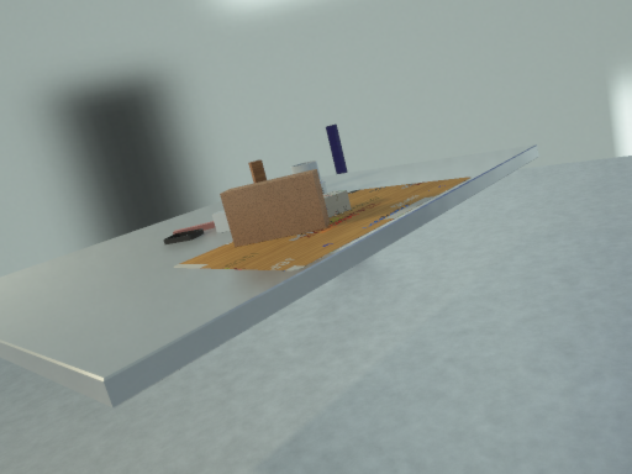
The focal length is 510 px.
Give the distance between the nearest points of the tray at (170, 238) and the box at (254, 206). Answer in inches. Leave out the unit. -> 7.4
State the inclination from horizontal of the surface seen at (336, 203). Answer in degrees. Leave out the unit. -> 89
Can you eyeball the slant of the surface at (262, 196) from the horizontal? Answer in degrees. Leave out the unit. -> 90
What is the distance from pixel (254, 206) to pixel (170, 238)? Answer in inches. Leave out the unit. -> 11.9
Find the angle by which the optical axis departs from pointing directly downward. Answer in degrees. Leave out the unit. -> 78
